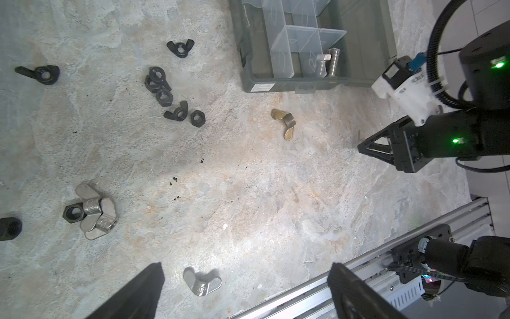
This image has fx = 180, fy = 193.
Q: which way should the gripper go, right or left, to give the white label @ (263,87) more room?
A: Left
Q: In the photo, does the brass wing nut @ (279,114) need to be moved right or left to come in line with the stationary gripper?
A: Left
